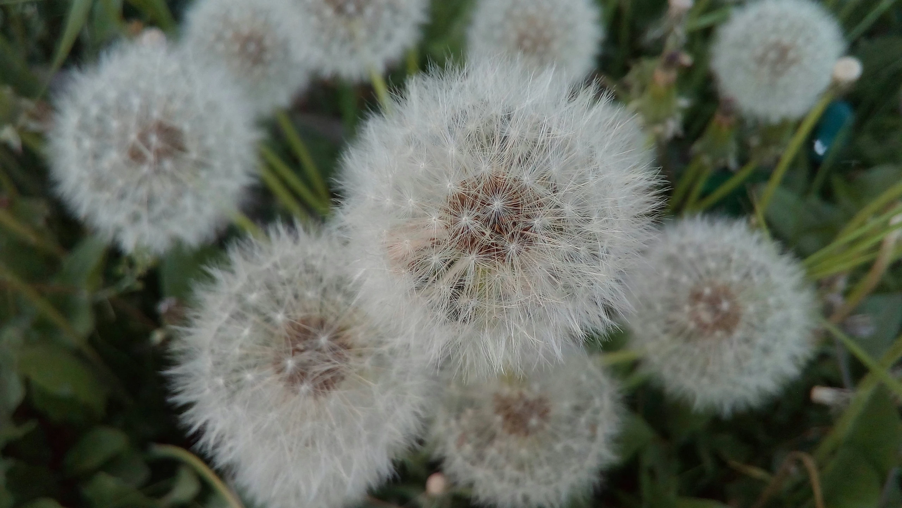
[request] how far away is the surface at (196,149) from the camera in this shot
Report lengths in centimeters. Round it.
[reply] Approx. 17 centimeters.
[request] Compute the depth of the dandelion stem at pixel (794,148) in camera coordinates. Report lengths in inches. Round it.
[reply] Approx. 7 inches.
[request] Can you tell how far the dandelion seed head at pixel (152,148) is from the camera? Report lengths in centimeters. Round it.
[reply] Approx. 17 centimeters.
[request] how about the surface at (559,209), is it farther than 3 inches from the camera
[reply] Yes.
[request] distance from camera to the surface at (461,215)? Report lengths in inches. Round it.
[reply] Approx. 6 inches.
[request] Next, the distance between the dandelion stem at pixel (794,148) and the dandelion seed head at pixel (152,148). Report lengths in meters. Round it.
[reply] Approx. 0.15 meters.
